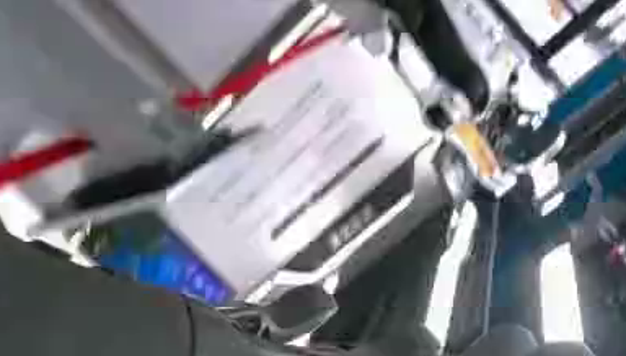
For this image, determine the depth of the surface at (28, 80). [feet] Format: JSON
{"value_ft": 5.1}
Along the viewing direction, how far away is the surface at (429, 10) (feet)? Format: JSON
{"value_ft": 6.9}
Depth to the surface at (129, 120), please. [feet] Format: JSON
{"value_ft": 5.1}
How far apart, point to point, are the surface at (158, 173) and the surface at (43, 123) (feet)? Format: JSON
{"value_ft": 0.8}
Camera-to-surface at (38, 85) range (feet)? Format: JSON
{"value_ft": 5.1}
